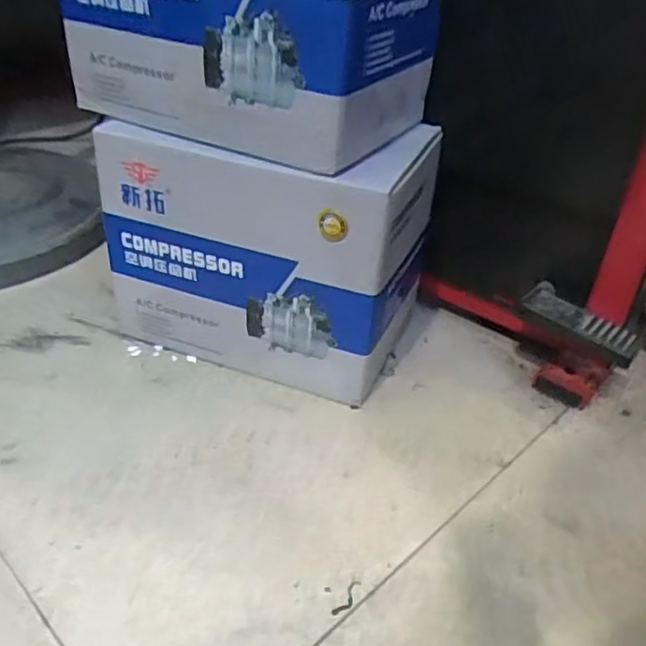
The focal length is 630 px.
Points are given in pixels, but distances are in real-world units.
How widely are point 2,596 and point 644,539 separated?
468 mm

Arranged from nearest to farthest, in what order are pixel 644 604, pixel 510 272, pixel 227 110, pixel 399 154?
pixel 644 604 → pixel 227 110 → pixel 399 154 → pixel 510 272

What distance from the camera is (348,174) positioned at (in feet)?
1.62

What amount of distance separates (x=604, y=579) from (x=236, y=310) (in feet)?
1.22

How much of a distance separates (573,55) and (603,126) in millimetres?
90

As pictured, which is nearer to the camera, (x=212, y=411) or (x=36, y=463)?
(x=36, y=463)

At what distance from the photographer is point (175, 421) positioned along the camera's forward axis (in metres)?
0.57

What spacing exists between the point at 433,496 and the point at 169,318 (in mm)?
306

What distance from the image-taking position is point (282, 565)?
455mm

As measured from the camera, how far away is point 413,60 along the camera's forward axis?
0.55m

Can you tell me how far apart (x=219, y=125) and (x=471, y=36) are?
257 mm

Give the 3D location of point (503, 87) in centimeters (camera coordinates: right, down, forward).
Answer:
(17.9, -23.4, 63.0)

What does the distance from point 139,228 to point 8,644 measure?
13.66 inches

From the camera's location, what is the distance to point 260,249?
549 mm

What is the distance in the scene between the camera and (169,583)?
43.8 cm

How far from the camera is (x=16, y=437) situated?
1.761ft

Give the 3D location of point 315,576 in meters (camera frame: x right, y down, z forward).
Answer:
(-0.005, 0.179, 0.449)

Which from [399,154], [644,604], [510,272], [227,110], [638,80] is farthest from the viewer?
[510,272]

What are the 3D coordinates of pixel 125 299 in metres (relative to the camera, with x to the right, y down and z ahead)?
(-0.202, -0.024, 0.649)

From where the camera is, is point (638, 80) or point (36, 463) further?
point (638, 80)

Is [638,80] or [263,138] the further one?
[638,80]

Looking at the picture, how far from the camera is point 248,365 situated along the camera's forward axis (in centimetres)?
62.5

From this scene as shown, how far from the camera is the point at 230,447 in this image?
54.7 cm
